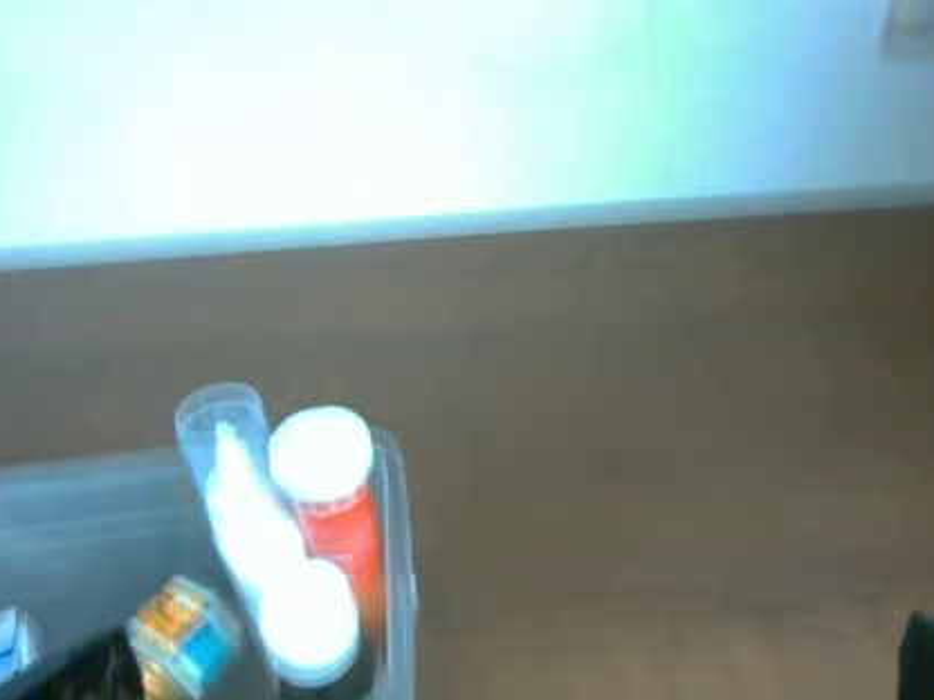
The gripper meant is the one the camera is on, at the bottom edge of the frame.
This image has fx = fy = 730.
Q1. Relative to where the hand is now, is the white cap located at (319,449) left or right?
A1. I'd say left.

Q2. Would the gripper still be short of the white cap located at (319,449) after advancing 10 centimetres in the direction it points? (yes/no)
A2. yes

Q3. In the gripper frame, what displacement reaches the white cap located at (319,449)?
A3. Move the gripper 5.8 centimetres to the left, 4.6 centimetres down and 14.6 centimetres forward.

